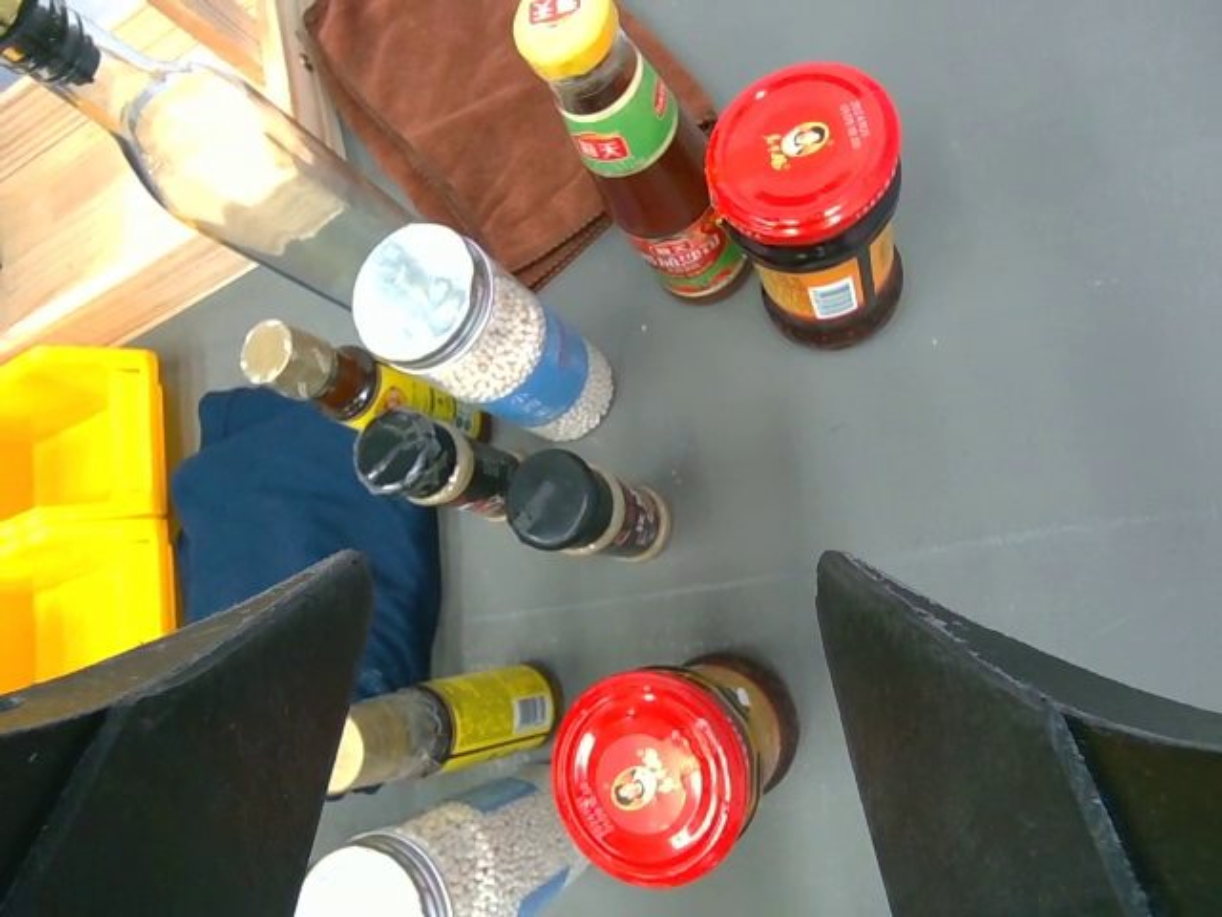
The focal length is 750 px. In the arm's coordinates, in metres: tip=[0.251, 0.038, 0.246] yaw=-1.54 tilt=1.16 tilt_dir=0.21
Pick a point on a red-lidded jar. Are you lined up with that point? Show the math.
Red-lidded jar: pixel (804, 151)
Where the gripper would land if it went straight down: (779, 619)
Gap right in the picture ~ 0.040 m
Gap up in the picture ~ 0.149 m
Picture right, in the arm's axes = (cos(yaw), sin(yaw)) = (cos(-1.54), sin(-1.54)) = (0.031, -1.000)
Picture up, in the arm's axes = (-sin(yaw), cos(yaw)) = (1.000, 0.031)
Move = gap right * picture right + gap up * picture up = 0.040 * (0.031, -1.000) + 0.149 * (1.000, 0.031) = (0.150, -0.035) m
New position = tip + move = (0.251, 0.038) + (0.150, -0.035) = (0.401, 0.003) m
Distance to move = sqrt(0.150**2 + (-0.035)**2) = 0.154 m
Lined up (within 0.02 m)? 0.154 >= 0.02, so no
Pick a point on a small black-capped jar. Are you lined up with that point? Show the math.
Small black-capped jar: pixel (569, 507)
Where the gripper would land if it went straight down: (779, 619)
Gap right in the picture ~ -0.063 m
Gap up in the picture ~ 0.039 m
Picture right, in the arm's axes = (cos(yaw), sin(yaw)) = (cos(-1.54), sin(-1.54)) = (0.031, -1.000)
Picture up, in the arm's axes = (-sin(yaw), cos(yaw)) = (1.000, 0.031)
Move = gap right * picture right + gap up * picture up = -0.063 * (0.031, -1.000) + 0.039 * (1.000, 0.031) = (0.037, 0.064) m
New position = tip + move = (0.251, 0.038) + (0.037, 0.064) = (0.288, 0.102) m
Distance to move = sqrt(0.037**2 + 0.064**2) = 0.074 m
Lined up (within 0.02 m)? 0.074 >= 0.02, so no
